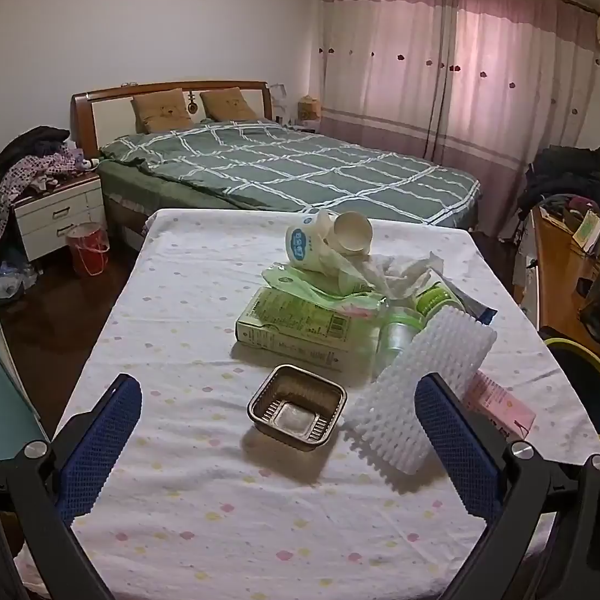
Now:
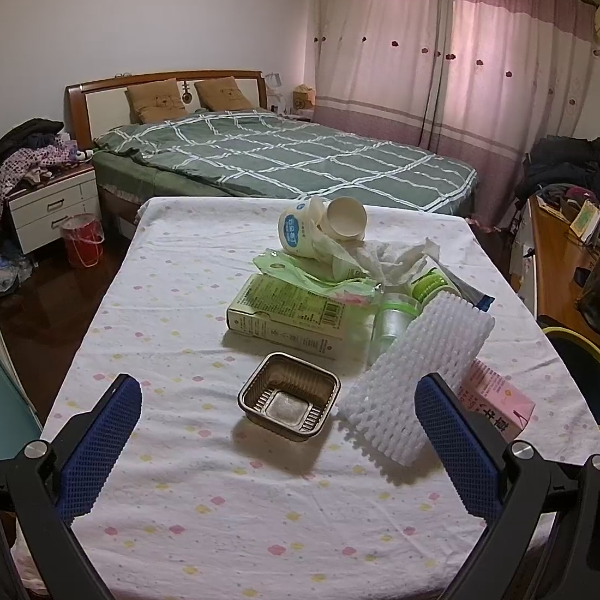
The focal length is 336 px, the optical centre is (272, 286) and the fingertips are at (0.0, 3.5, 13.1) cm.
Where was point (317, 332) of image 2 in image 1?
[324, 345]
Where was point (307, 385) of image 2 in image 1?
[314, 397]
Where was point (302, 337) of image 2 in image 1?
[309, 350]
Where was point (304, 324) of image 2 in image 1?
[311, 337]
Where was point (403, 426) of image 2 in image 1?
[407, 435]
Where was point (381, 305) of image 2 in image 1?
[386, 319]
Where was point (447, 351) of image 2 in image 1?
[450, 363]
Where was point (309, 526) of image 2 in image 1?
[316, 533]
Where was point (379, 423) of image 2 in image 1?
[384, 432]
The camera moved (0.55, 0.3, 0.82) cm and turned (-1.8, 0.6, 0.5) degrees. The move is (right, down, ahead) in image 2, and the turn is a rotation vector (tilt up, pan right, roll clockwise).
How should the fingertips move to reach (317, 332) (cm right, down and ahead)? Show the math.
Match in image 1: (324, 345)
Lens distortion: small
Corrected for the turn = (324, 345) rotated by (1.8, -0.6, -0.5) degrees = (321, 334)
Parallax in x = 321 - 317 = 4 px, too small to triangulate
Depth ~ 31.6 cm
Right of the camera = (x - centre x) * depth / focal length = (317 - 272) * 31.6 / 336 = 4.2 cm
Down from the camera = (y - centre y) * depth / focal length = (332 - 286) * 31.6 / 336 = 4.3 cm
Offset = (right, down, depth) - fingertips = (4.2, 4.3, 31.6) - (0.0, 3.5, 13.1) = (4.2, 0.8, 18.5) cm
Between the fingers? no
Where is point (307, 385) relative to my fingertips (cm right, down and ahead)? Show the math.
Match in image 1: (314, 397)
Lens distortion: small
Corrected for the turn = (314, 397) rotated by (1.8, -0.6, -0.5) degrees = (311, 385)
Parallax in x = 311 - 307 = 4 px, too small to triangulate
Depth ~ 28.8 cm
Right of the camera ~ 3.1 cm
Down from the camera ~ 8.8 cm
Offset = (right, down, depth) - fingertips = (3.1, 8.8, 28.8) - (0.0, 3.5, 13.1) = (3.1, 5.3, 15.7) cm
Between the fingers? no
